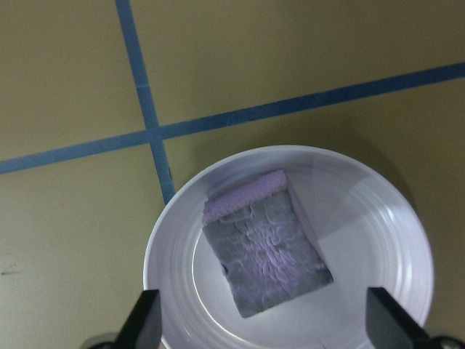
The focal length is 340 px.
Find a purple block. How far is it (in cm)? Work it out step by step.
Position in the image: (265, 254)
Edges: (221, 263), (303, 226)
Size in pixels = √((303 - 221)² + (263 - 226)²) = 90 px
Real size ≈ 5.1 cm
Depth = focal length × real size / size in pixels = 340 × 5.1 / 90 = 19.3 cm
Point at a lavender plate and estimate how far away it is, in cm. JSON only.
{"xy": [392, 241], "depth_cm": 23.5}
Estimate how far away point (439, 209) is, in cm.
23.9
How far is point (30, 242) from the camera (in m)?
0.264
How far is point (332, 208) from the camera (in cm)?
24.0
